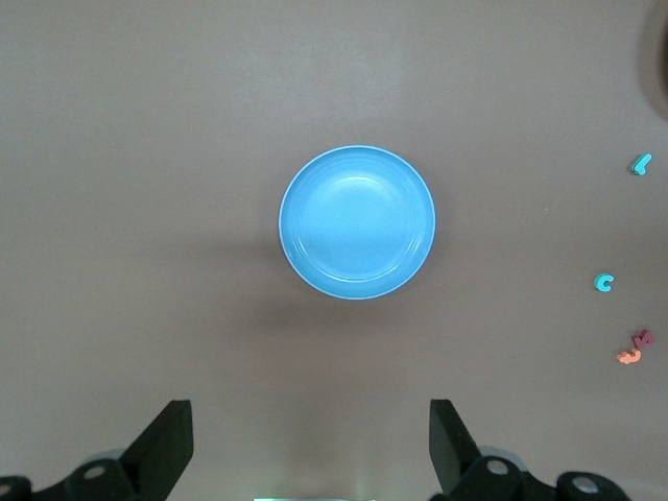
Q1. How far left or right should I steer the arm to line up with the blue plate located at (358, 216) (cm)? A rough figure will do.
A1. right by 4 cm

Q2. In this wrist-cam shot, should you move up or down to point straight at the blue plate located at (358, 216)?
A2. up

Q3. Measured only along the gripper's pointing direction, how far away from the fingertips is the blue plate located at (358, 216) (cm)? A rough figure will do.
A3. 37 cm

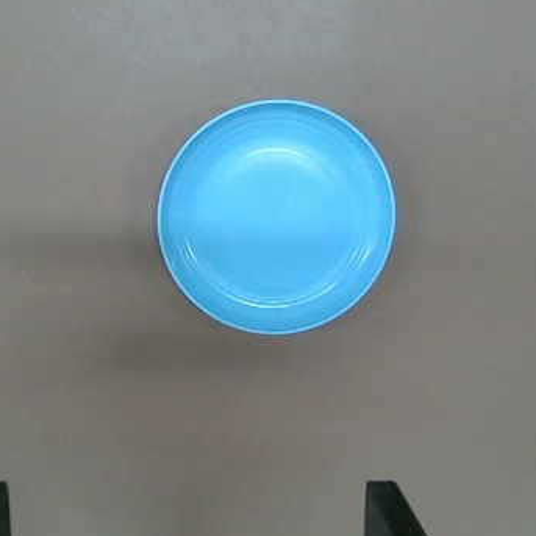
Q4. How far left or right should I steer the arm to line up with the blue plate located at (275, 199) (cm)? A rough figure will do.
A4. right by 5 cm

Q5. In this wrist-cam shot, should you move up or down to point straight at the blue plate located at (275, 199)?
A5. up

Q6. Measured only along the gripper's pointing direction, how far away from the fingertips is the blue plate located at (275, 199) (cm)? A rough figure will do.
A6. 36 cm

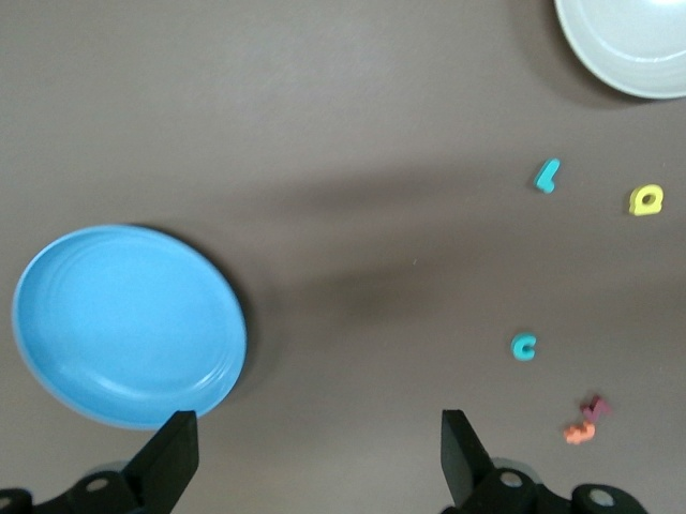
Q7. How far left or right should I steer the arm to line up with the blue plate located at (130, 326) (cm)? A rough figure will do.
A7. left by 19 cm

Q8. Measured only along the gripper's pointing direction, how far away from the fingertips is the blue plate located at (130, 326) (cm)? A rough figure will do.
A8. 21 cm

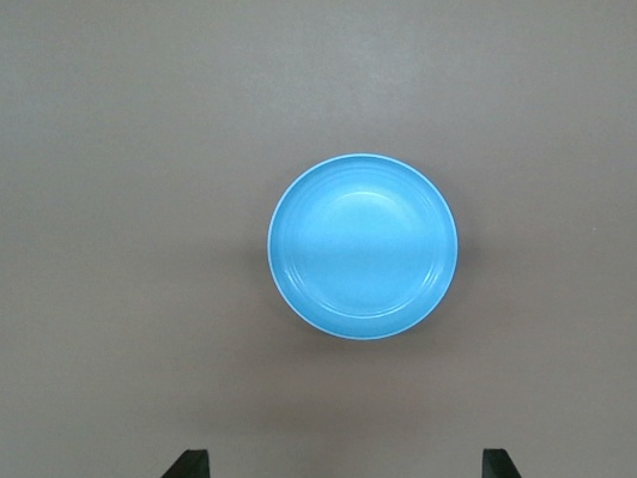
Q9. Measured only along the gripper's pointing direction, how far away from the fingertips is the blue plate located at (363, 235) (cm)? A rough figure will do.
A9. 34 cm

